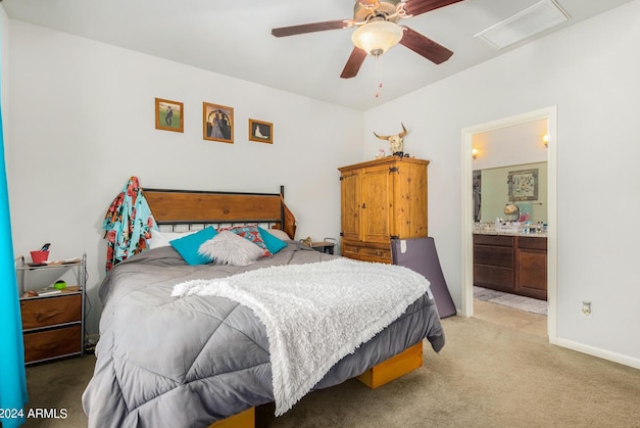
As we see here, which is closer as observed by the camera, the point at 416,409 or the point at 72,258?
the point at 416,409

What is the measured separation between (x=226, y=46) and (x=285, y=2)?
2.96ft

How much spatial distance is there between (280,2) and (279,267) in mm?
1953

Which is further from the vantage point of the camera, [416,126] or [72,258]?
[416,126]

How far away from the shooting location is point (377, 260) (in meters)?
3.91

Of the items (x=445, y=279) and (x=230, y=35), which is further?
(x=445, y=279)

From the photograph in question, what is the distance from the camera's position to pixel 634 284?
2401mm

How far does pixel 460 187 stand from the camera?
11.8 ft

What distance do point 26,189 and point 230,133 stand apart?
188 cm

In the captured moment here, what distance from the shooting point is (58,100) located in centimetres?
281

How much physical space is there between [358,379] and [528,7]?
3.01 m

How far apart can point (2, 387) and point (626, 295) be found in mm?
4034

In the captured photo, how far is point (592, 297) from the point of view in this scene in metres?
2.60

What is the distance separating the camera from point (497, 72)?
325cm

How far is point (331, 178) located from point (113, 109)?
2644 millimetres

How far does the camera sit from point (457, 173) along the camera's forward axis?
3622 millimetres

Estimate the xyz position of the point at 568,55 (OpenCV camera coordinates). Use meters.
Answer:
(2.15, -1.37, 2.74)

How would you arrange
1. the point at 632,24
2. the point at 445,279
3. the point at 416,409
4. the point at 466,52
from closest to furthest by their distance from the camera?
1. the point at 416,409
2. the point at 632,24
3. the point at 466,52
4. the point at 445,279

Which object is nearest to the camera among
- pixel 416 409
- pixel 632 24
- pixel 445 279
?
pixel 416 409

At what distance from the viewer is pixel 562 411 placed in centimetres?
182

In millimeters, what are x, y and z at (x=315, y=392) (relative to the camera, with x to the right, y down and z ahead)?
(-26, 1131, 2014)

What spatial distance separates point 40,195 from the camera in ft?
8.97

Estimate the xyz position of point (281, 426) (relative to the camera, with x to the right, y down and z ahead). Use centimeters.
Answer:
(-21, 114, 170)
